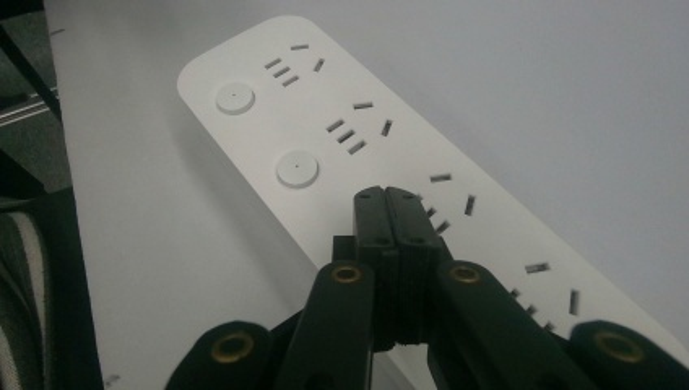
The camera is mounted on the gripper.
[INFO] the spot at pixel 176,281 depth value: 14.2 centimeters
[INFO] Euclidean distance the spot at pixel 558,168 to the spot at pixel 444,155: 7.1 centimeters
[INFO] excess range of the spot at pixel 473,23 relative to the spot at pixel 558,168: 4.3 centimeters
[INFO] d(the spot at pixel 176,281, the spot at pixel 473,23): 20.9 centimeters
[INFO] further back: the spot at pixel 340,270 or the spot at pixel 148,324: the spot at pixel 148,324
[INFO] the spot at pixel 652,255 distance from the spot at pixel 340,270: 14.9 centimeters
